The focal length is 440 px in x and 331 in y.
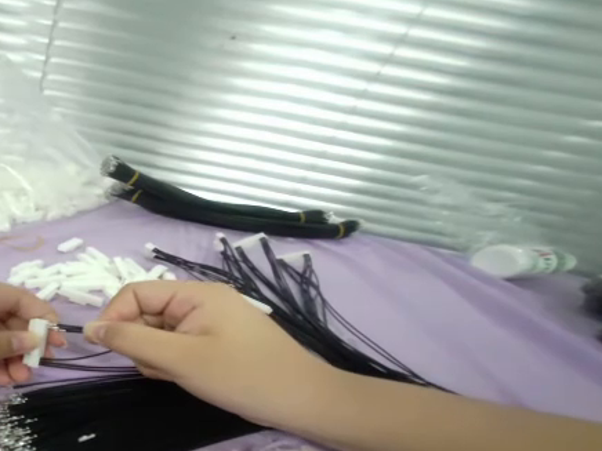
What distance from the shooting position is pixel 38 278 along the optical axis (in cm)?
27.6

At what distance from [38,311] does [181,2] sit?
541 millimetres

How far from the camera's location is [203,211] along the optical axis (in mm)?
552

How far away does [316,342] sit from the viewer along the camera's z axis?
340 millimetres

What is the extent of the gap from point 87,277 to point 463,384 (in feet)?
0.890

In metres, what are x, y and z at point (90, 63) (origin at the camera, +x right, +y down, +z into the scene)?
(-0.235, -0.270, 0.553)

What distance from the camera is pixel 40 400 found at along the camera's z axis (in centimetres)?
16.8

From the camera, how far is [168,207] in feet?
1.791

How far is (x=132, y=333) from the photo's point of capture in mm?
174

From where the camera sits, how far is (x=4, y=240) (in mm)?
321

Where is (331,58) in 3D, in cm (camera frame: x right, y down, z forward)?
(1.8, -24.2, 63.7)

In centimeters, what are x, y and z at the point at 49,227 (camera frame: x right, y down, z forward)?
(-21.5, -1.1, 38.4)

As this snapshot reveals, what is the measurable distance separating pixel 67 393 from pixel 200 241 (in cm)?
32.1

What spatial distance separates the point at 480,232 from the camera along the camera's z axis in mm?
741

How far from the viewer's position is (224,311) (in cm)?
19.5
